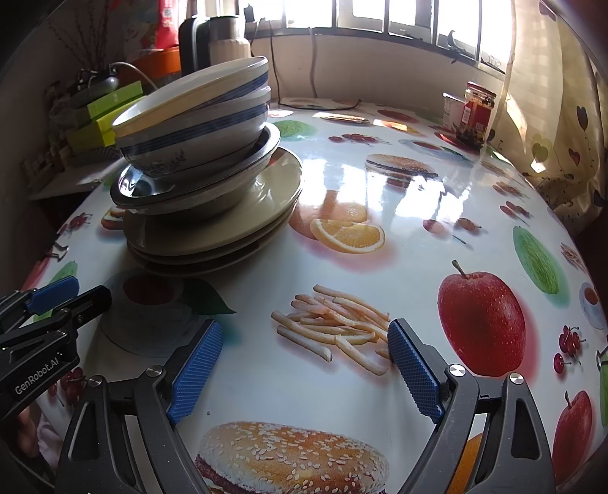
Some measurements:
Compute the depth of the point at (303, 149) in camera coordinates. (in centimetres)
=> It's roughly 26 centimetres from the lens.
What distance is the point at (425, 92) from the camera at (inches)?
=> The point at (425, 92) sits about 18 inches away.
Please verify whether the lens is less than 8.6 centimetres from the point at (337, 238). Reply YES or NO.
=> NO
